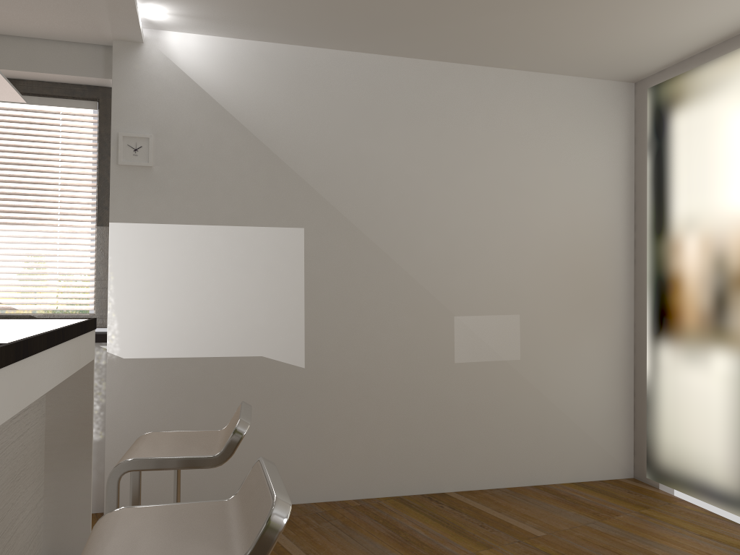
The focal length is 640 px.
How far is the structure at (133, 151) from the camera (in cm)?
360.2
